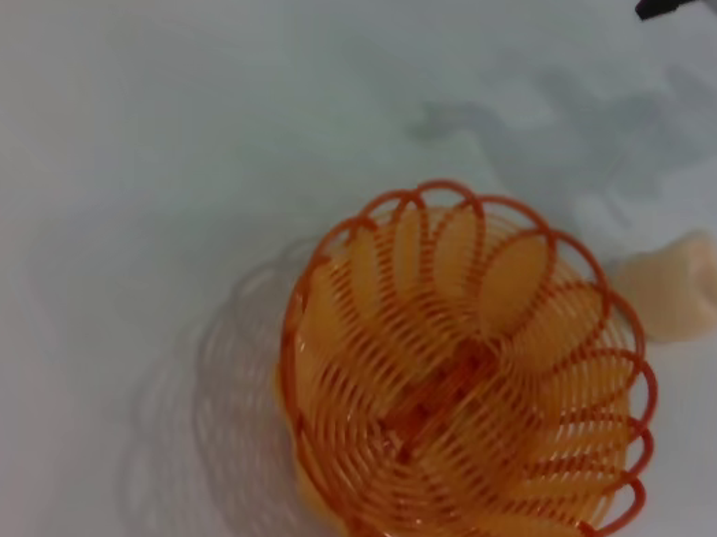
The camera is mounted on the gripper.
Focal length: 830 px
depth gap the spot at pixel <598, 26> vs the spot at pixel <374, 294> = 31.7 centimeters
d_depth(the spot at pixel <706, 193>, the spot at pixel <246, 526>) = 30.9 centimeters
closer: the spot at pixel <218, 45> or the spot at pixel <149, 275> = the spot at pixel <149, 275>
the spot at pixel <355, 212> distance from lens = 37.1 centimeters
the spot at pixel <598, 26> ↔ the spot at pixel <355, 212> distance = 35.6 centimeters
